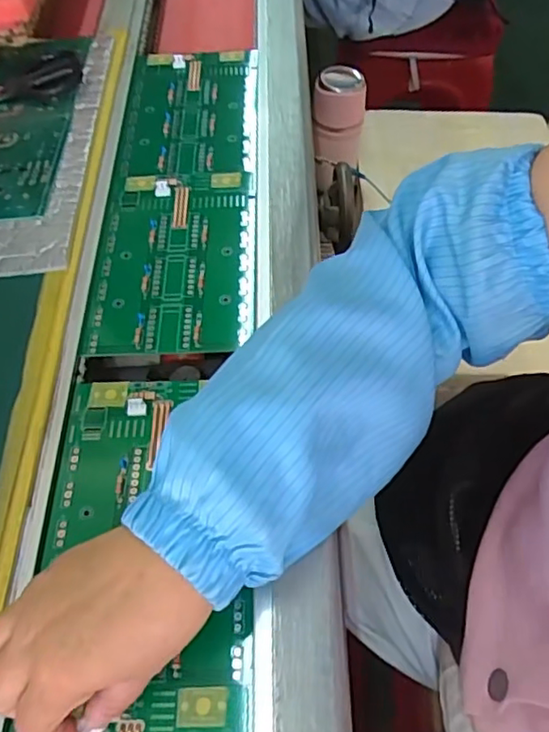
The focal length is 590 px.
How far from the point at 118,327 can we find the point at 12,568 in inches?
6.69

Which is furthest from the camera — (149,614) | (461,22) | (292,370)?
(461,22)

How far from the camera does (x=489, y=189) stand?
28.5 centimetres

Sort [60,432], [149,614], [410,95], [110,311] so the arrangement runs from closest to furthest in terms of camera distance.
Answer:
[149,614] → [60,432] → [110,311] → [410,95]

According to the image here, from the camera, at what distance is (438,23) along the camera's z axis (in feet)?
3.35

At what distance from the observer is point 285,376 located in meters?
0.28

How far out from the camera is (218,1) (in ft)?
2.66

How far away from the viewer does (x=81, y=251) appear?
45.3 cm

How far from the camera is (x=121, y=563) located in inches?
10.46

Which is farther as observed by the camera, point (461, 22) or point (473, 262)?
point (461, 22)

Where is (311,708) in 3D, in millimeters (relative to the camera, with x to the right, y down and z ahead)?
(18, 168, 299)

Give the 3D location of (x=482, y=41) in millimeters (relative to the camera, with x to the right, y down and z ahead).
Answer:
(375, -585, 1040)

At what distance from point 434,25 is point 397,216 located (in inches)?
35.28

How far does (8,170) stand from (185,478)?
0.36m

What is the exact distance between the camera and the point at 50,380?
0.40m

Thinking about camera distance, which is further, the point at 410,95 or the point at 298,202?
the point at 410,95

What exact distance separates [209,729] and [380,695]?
50.8 centimetres

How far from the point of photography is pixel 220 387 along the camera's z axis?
291 millimetres

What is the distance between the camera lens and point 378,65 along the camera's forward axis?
1.09m

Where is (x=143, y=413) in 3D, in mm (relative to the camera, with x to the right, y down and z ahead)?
(-86, 31, 393)

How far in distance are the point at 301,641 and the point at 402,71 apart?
1086 millimetres

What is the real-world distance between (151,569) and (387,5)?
104.5 cm

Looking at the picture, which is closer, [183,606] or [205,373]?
[183,606]
